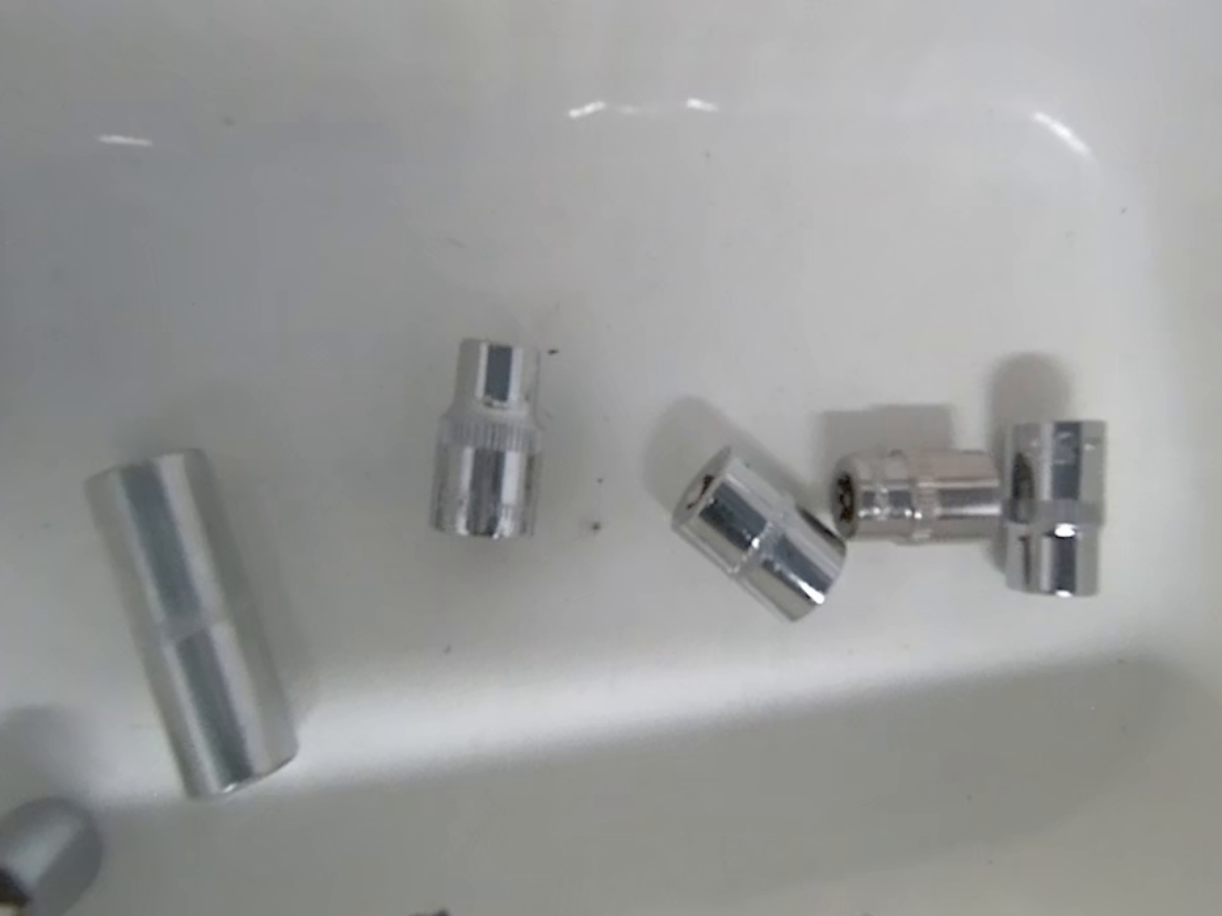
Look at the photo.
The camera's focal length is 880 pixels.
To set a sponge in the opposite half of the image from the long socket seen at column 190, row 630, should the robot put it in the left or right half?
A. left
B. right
B
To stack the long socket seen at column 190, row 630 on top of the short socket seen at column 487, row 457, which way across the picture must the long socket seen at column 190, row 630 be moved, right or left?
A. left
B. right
B
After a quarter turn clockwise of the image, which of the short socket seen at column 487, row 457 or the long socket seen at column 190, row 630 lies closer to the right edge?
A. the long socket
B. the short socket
B
